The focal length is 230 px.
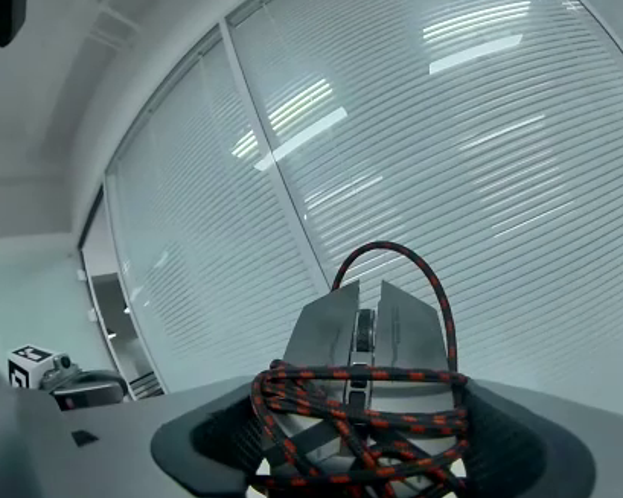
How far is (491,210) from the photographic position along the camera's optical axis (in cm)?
41.9

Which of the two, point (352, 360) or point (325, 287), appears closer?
point (352, 360)

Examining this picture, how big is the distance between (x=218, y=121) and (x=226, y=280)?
0.565 metres

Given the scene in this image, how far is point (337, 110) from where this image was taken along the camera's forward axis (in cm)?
57.3

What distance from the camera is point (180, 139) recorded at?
87.9cm

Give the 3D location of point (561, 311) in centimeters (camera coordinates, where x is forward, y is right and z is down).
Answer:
(34.0, 59.5, 14.6)

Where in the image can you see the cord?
(363,430)

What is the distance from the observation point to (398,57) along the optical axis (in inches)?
19.21

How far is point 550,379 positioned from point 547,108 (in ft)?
2.337

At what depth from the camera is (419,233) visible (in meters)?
0.498

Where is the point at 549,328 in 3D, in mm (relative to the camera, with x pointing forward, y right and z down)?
(354, 571, 191)

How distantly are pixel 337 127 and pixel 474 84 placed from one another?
1.212 ft

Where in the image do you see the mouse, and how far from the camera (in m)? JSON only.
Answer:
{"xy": [366, 340], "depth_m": 0.094}

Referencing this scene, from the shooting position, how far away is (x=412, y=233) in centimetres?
50.6

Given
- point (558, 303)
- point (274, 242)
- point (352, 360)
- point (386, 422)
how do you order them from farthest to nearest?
point (274, 242) > point (558, 303) > point (352, 360) > point (386, 422)

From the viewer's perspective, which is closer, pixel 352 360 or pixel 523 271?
pixel 352 360

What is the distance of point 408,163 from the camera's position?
500mm

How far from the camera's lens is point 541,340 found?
36.3cm

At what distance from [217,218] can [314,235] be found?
378 millimetres
